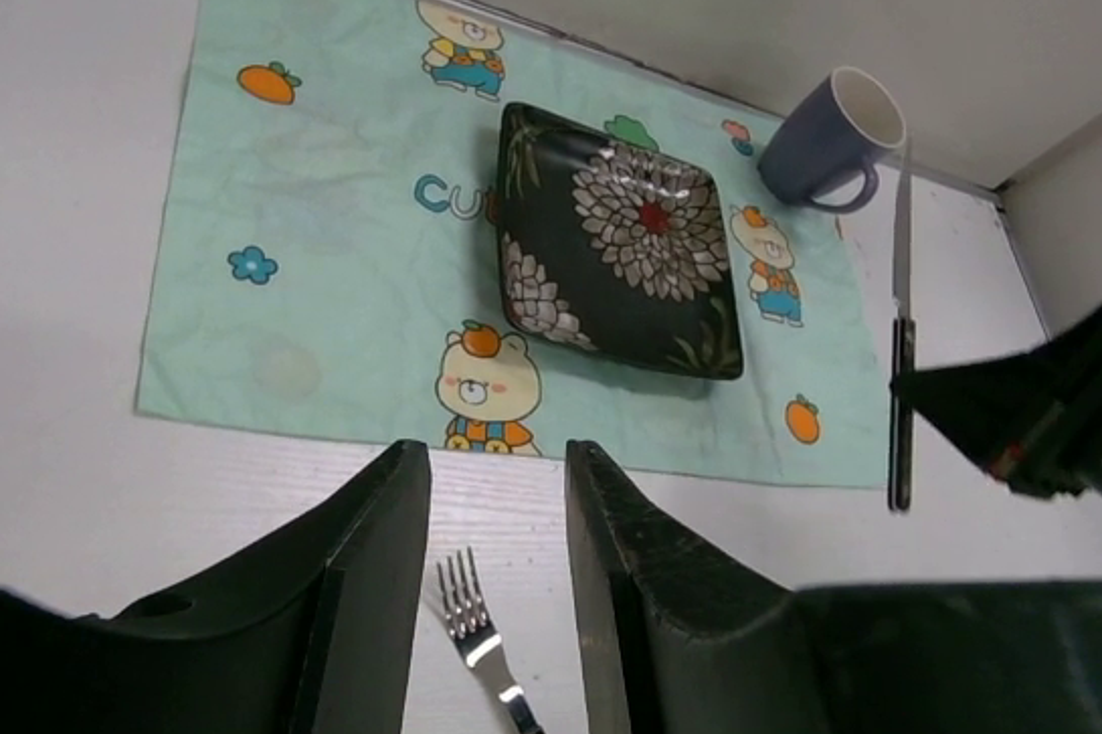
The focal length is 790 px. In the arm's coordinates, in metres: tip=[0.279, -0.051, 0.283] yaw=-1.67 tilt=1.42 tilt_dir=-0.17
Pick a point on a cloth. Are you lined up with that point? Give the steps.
Cloth: at (326, 300)
Spot straight below the gripper: (255, 662)
Offset right in the picture ≈ 0.008 m
Offset up in the picture ≈ 0.199 m
Picture right, in the arm's axes = (cos(yaw), sin(yaw)) = (cos(-1.67), sin(-1.67)) = (-0.099, -0.995)
Picture up, in the arm's axes = (-sin(yaw), cos(yaw)) = (0.995, -0.099)
Move = offset right * picture right + offset up * picture up = 0.008 * (-0.099, -0.995) + 0.199 * (0.995, -0.099) = (0.197, -0.028) m
Goal = tip + move = (0.279, -0.051) + (0.197, -0.028) = (0.476, -0.079) m
Distance to move = sqrt(0.197^2 + (-0.028)^2) = 0.199 m
Lined up (within 0.02 m)? 0.199 >= 0.02, so no
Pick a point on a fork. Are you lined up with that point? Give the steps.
Fork: at (474, 633)
Spot straight below the gripper: (255, 662)
Offset right in the picture ≈ 0.109 m
Offset up in the picture ≈ 0.022 m
Picture right, in the arm's axes = (cos(yaw), sin(yaw)) = (cos(-1.67), sin(-1.67)) = (-0.099, -0.995)
Picture up, in the arm's axes = (-sin(yaw), cos(yaw)) = (0.995, -0.099)
Move = offset right * picture right + offset up * picture up = 0.109 * (-0.099, -0.995) + 0.022 * (0.995, -0.099) = (0.011, -0.111) m
Goal = tip + move = (0.279, -0.051) + (0.011, -0.111) = (0.290, -0.162) m
Distance to move = sqrt(0.011^2 + (-0.111)^2) = 0.112 m
Lined up (within 0.02 m)? 0.112 >= 0.02, so no
